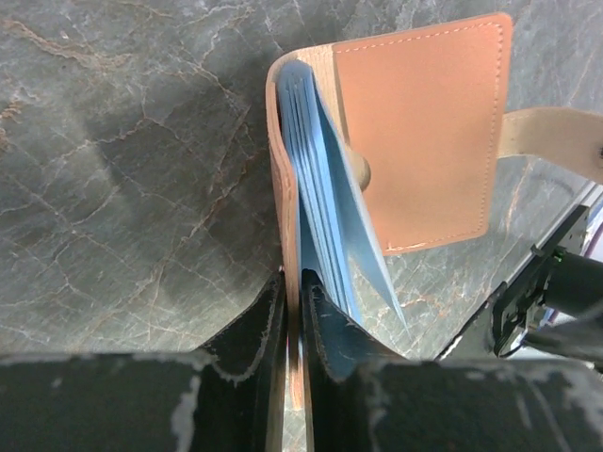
distance from camera to the single open card holder at x=420, y=132 (millimetres) ... 154
distance camera to the surface at x=321, y=298 (millimetres) ... 110
closer to viewer the surface at x=11, y=347 vs the surface at x=414, y=103 ... surface at x=11, y=347
extra depth of the surface at x=521, y=269 over the surface at x=585, y=38 (millimetres) ... 64
the surface at x=224, y=336 distance from viewpoint (millimetres) ... 85
range the single open card holder at x=420, y=132 to the surface at x=11, y=347 (millimetres) ... 156
